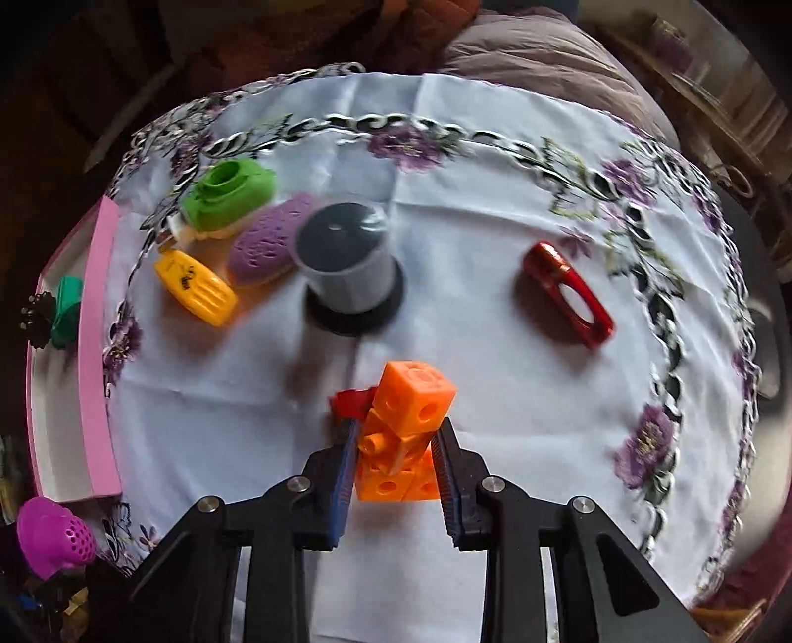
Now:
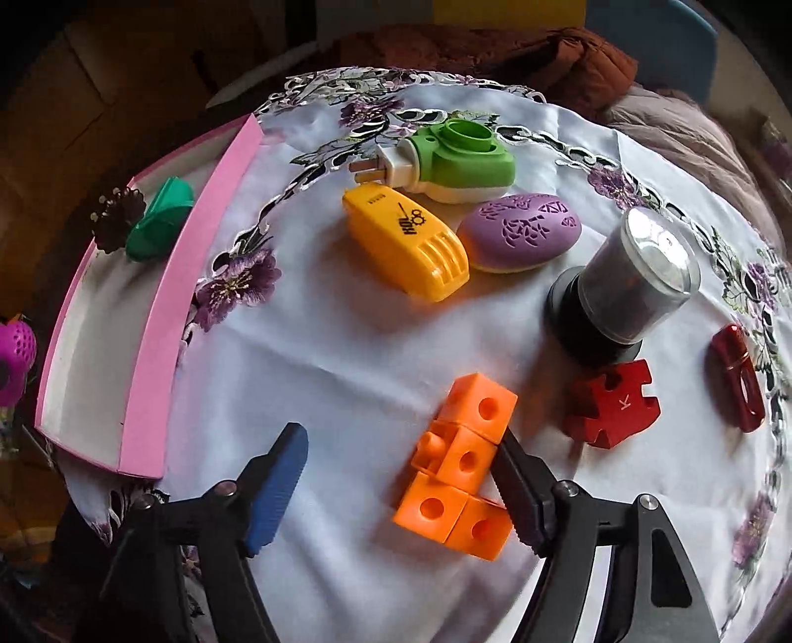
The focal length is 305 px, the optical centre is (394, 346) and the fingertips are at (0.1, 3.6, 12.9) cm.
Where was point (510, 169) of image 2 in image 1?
[264, 190]
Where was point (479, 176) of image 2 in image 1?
[236, 210]
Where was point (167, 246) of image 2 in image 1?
[75, 334]
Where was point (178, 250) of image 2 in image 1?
[81, 339]
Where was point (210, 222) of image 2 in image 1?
[96, 306]
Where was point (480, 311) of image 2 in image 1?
[257, 317]
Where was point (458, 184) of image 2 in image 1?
[223, 224]
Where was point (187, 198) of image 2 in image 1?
[77, 293]
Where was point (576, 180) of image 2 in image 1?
[356, 154]
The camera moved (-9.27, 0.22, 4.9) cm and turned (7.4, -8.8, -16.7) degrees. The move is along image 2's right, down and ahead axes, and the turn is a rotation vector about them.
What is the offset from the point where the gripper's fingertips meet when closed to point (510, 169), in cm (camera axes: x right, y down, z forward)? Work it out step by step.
Match in image 1: (264, 190)
Lens distortion: too large to triangulate
Depth ~ 14.0 cm
Right of the camera ~ 6.5 cm
Down from the camera ~ -9.9 cm
From the fingertips = (right, down, depth) - fingertips = (6.5, -9.9, 14.0) - (0.1, 3.6, 12.9) = (6.4, -13.5, 1.1) cm
Between the fingers? no
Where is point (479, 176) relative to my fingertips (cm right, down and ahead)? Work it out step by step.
Match in image 1: (236, 210)
Lens distortion: too large to triangulate
Depth ~ 13.7 cm
Right of the camera ~ 4.5 cm
Down from the camera ~ -8.9 cm
From the fingertips = (right, down, depth) - fingertips = (4.5, -8.9, 13.7) - (0.1, 3.6, 12.9) = (4.4, -12.5, 0.8) cm
Between the fingers? no
